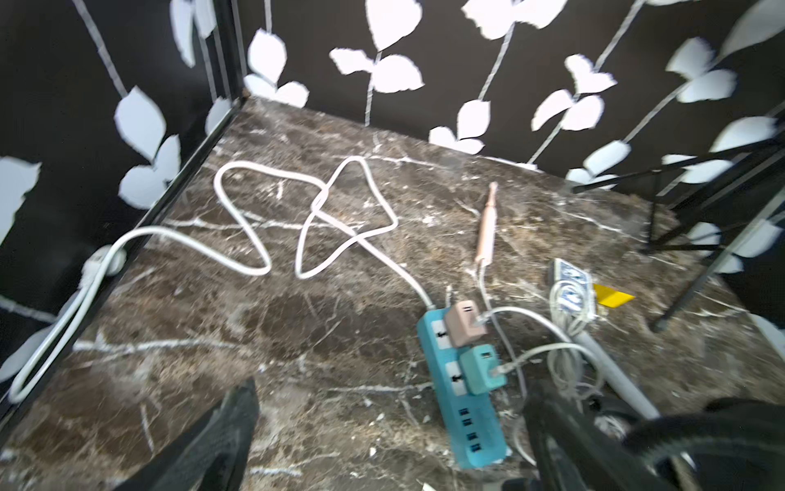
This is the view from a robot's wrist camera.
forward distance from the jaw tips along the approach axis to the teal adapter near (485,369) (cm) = 14
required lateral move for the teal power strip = right
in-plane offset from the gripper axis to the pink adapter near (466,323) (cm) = right: 9, then down: 14
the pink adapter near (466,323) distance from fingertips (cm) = 24
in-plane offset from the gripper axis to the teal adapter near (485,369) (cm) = right: 10, then down: 16
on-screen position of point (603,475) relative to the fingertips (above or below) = below
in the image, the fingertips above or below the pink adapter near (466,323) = below
